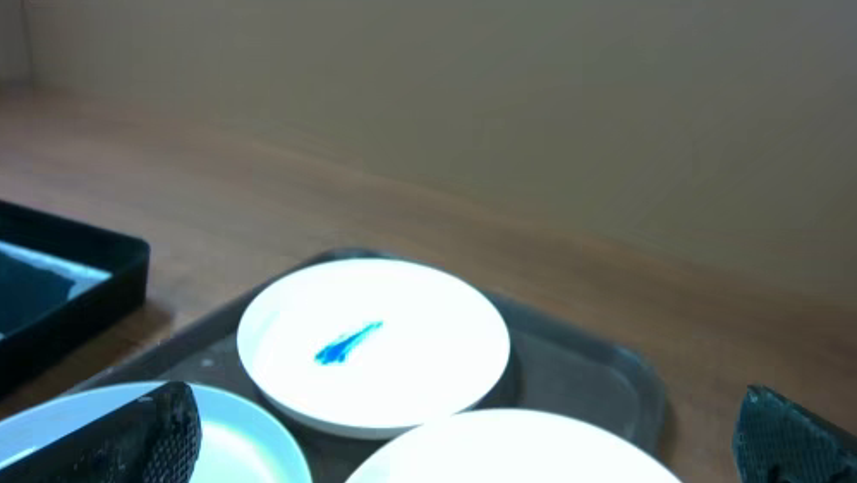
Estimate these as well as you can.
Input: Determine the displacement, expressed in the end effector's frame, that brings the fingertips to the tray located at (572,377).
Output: Move 7.4 cm to the right, 20.8 cm down and 24.4 cm forward.
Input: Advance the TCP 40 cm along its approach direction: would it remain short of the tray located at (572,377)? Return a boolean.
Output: False
